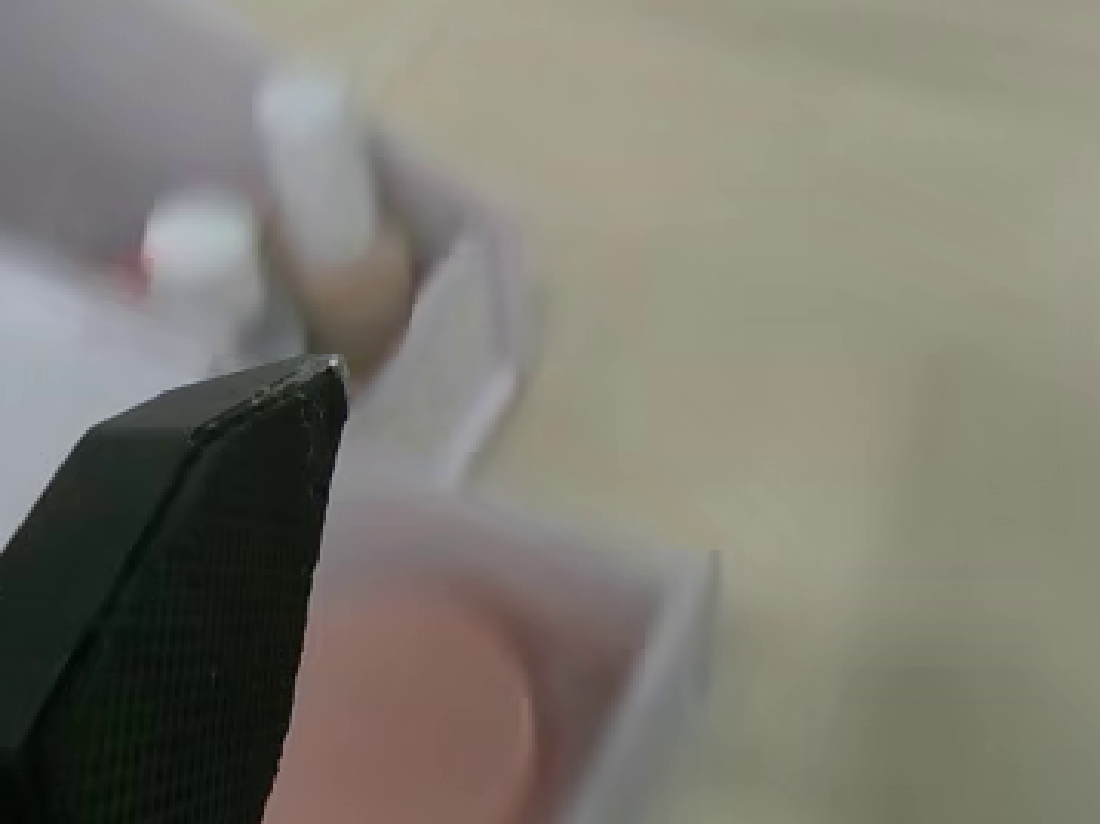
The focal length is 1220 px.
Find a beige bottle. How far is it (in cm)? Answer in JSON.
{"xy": [348, 259], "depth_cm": 31.6}
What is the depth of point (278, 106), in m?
0.295
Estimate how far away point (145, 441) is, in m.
0.075
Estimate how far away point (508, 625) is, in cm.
21.7
